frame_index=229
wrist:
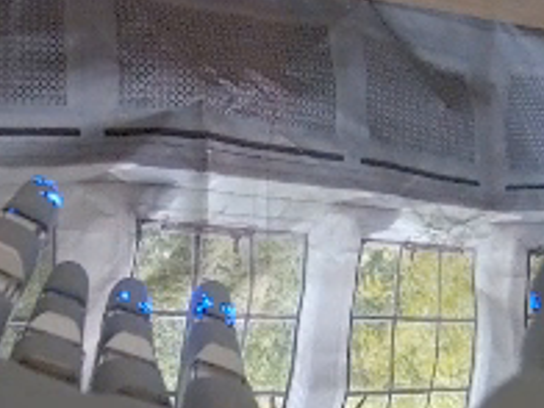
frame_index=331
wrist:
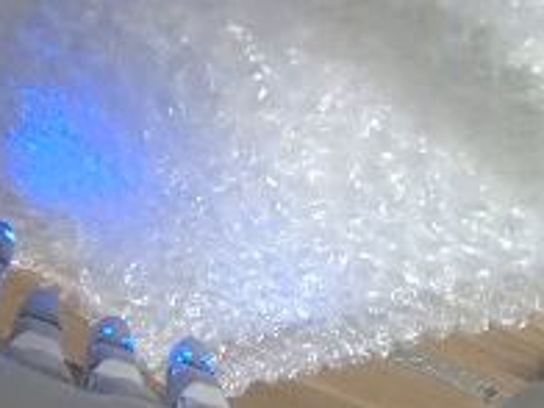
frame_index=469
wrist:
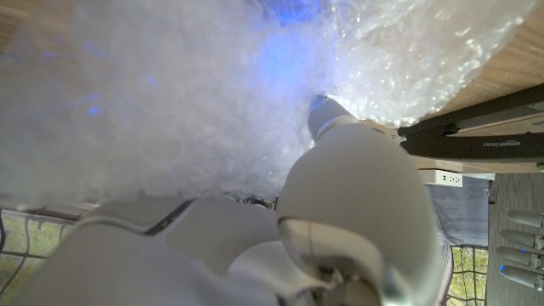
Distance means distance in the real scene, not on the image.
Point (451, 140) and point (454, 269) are 72cm apart.
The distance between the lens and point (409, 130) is 27cm.
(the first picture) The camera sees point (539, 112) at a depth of 75cm.
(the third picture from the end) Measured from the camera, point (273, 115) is 55cm away.
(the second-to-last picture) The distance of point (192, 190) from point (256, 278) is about 5cm.
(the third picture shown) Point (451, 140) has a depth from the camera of 22cm.
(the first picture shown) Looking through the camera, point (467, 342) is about 67cm away.
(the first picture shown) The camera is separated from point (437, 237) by 65cm.
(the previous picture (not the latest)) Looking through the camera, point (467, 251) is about 18cm away.
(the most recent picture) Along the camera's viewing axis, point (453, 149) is 22cm out.
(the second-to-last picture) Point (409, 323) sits 21cm from the camera.
